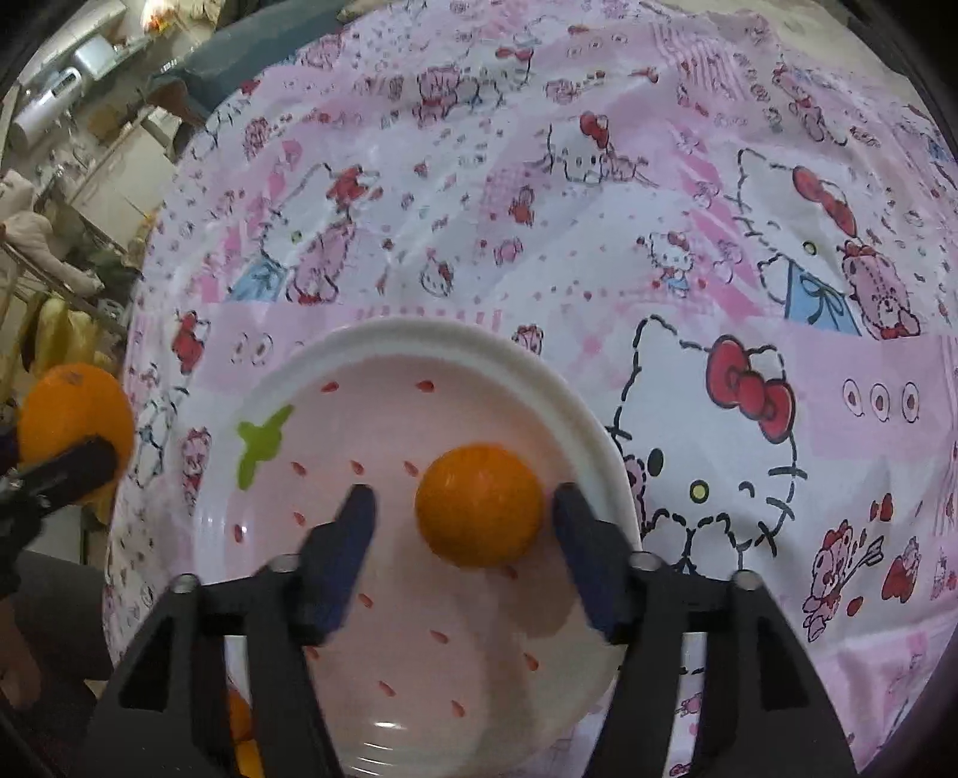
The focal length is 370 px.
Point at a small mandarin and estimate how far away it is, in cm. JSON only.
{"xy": [480, 503], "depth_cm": 11.0}
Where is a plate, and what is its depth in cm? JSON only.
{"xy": [450, 671], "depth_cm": 11.6}
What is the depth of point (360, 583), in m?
0.143
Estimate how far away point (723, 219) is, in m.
0.141
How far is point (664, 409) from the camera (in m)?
0.122
